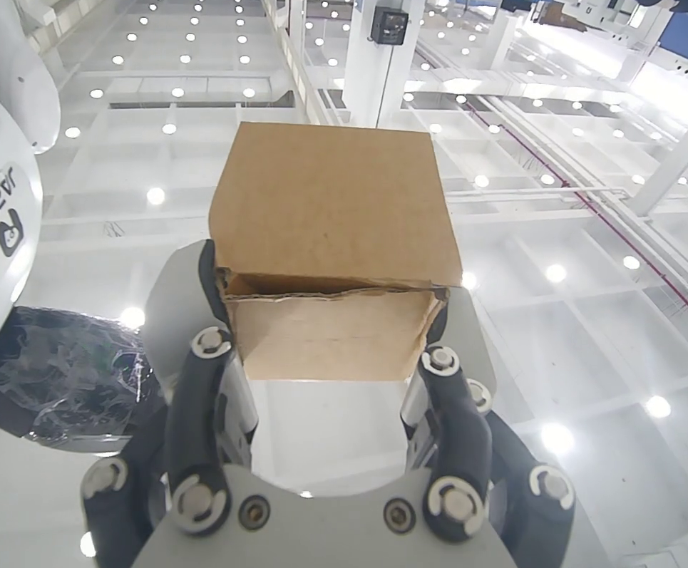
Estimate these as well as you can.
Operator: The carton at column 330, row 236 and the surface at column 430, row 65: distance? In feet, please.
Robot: 31.5
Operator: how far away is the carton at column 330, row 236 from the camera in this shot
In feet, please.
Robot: 0.3
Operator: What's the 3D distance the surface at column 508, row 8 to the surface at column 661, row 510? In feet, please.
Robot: 31.2
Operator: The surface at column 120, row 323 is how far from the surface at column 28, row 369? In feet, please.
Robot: 0.4
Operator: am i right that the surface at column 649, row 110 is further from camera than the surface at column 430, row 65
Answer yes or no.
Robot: no
